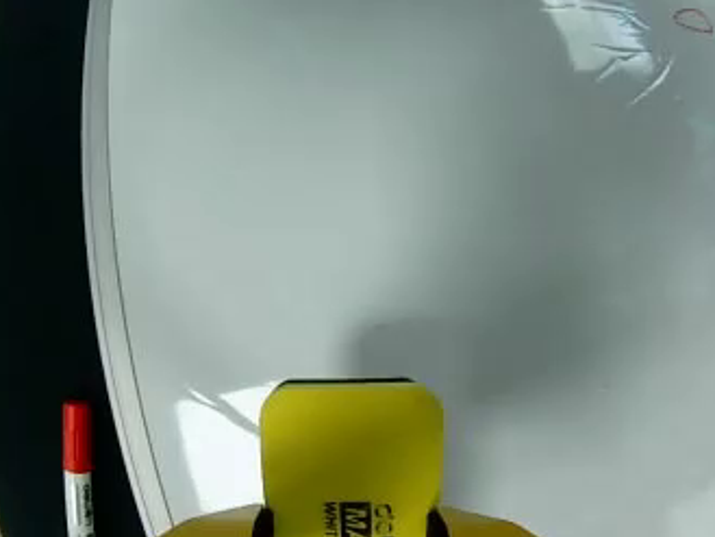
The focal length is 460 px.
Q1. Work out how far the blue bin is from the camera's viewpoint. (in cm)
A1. no blue bin visible

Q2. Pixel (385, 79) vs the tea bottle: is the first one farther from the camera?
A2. can't see any tea bottle

Q3. What distance separates the eraser at pixel (353, 535) from pixel (144, 520)? (in cm)
A3. about 15.3 centimeters

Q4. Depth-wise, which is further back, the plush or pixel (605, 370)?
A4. no plush in view

Q5. Checking: how far is pixel (531, 209) from pixel (79, 490)? (in cm)
A5. about 26.7 centimeters

